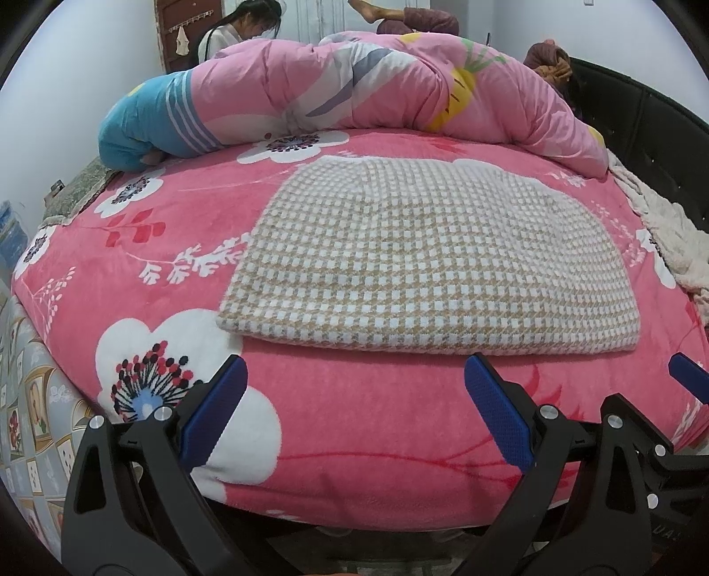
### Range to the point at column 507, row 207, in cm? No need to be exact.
27

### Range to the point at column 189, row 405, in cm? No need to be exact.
7

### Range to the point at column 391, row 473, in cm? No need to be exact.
15

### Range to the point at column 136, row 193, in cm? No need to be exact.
46

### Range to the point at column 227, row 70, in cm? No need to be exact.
40

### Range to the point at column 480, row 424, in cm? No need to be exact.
17

